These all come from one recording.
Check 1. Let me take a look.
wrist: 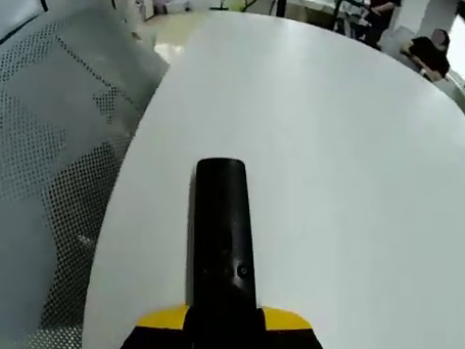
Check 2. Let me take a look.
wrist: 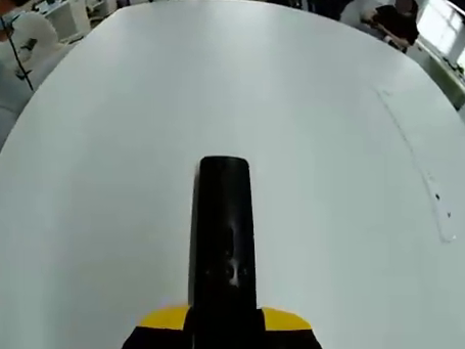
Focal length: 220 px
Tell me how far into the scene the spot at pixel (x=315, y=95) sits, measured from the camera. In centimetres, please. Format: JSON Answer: {"answer_cm": 25.2}
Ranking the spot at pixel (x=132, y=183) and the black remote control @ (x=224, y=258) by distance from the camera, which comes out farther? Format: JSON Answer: {"answer": "spot at pixel (x=132, y=183)"}
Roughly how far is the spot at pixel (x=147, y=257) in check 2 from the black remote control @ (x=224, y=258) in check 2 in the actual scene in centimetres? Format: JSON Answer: {"answer_cm": 6.0}
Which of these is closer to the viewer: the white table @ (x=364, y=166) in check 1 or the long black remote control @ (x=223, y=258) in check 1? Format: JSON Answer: {"answer": "long black remote control"}
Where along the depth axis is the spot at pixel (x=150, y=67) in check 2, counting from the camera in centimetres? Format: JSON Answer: {"answer_cm": 25.9}
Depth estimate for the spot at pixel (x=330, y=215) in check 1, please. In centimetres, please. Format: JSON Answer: {"answer_cm": 16.4}
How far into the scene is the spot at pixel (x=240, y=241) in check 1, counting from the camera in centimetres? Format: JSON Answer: {"answer_cm": 12.0}
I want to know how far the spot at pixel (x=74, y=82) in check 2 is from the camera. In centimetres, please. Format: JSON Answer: {"answer_cm": 24.4}
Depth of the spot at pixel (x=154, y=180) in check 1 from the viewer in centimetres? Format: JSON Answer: {"answer_cm": 17.0}
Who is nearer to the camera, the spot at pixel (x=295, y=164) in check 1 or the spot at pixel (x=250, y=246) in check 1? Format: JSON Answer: {"answer": "spot at pixel (x=250, y=246) in check 1"}
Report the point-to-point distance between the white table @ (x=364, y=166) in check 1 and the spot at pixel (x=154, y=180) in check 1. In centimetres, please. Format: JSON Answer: {"answer_cm": 20.9}
